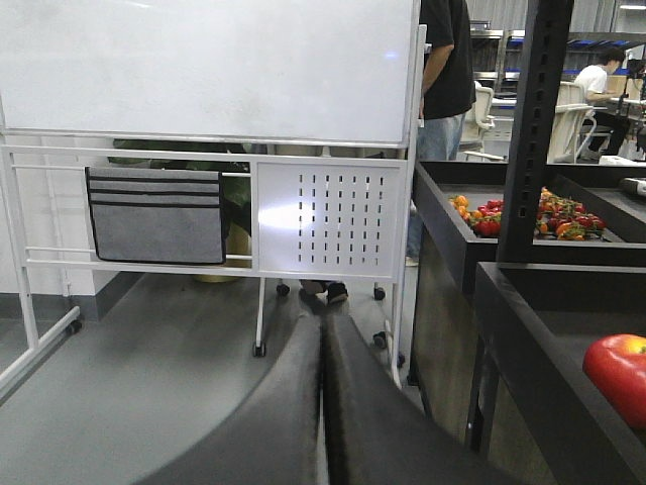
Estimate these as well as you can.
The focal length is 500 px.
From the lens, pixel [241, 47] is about 4.4 feet away.
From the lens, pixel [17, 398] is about 5.1 feet away.
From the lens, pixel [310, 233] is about 4.9 feet away.
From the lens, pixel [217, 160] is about 4.6 feet away.
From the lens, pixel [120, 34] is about 4.4 feet away.
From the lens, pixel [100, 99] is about 4.6 feet away.
